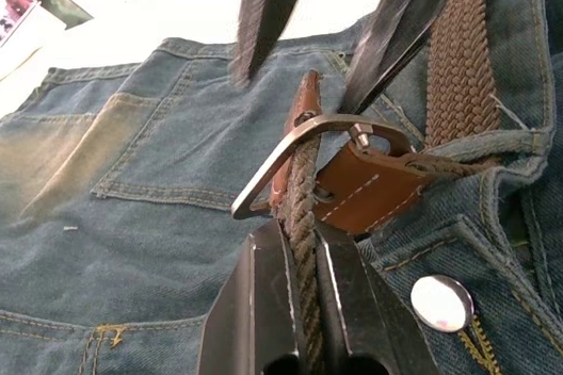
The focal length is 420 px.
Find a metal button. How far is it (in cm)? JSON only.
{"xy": [444, 304], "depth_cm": 11.3}
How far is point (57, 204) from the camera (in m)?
0.270
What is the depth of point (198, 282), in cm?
18.5
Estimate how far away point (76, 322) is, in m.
0.194
